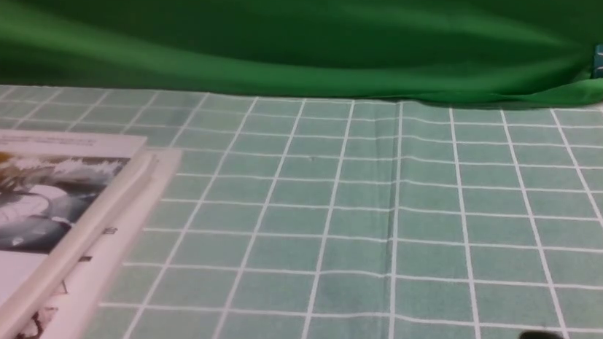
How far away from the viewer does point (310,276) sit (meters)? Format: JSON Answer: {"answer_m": 0.399}
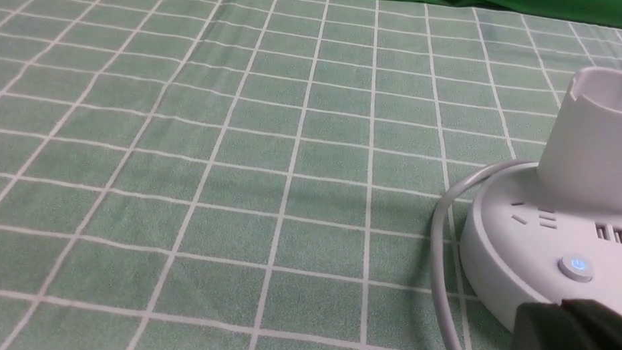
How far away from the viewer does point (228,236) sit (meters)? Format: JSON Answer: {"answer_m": 0.324}
